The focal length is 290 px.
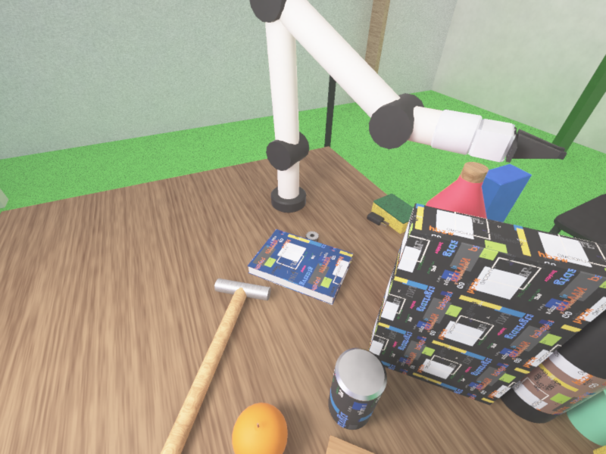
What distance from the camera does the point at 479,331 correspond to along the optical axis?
36.8 centimetres

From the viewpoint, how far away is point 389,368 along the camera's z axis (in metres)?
0.496

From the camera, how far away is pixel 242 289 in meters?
0.586

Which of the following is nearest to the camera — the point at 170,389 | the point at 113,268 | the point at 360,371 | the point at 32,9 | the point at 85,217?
the point at 360,371

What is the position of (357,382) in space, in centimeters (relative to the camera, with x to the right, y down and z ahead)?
(6.8, 19.3, 36.4)

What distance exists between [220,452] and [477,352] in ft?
1.236

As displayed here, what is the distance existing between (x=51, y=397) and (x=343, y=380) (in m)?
0.452

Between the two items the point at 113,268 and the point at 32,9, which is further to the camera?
the point at 32,9

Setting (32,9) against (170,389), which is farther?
(32,9)

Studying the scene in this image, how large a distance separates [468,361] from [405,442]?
147mm

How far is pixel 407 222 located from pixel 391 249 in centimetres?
8.6

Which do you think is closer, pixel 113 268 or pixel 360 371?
pixel 360 371

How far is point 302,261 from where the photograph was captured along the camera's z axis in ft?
2.127

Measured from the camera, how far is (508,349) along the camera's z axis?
37.0cm

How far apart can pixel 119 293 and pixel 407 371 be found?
1.867ft

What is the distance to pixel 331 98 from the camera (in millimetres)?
2247

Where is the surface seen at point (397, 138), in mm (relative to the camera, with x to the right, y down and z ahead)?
(164, -155, 513)

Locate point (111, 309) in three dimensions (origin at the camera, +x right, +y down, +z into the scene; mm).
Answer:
(-372, 161, 573)

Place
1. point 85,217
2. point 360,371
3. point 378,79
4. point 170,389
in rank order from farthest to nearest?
point 85,217
point 378,79
point 170,389
point 360,371

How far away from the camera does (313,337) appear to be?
539mm

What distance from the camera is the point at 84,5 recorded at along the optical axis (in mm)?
2019

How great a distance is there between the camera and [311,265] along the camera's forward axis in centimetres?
64.1

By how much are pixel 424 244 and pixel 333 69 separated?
1.244ft
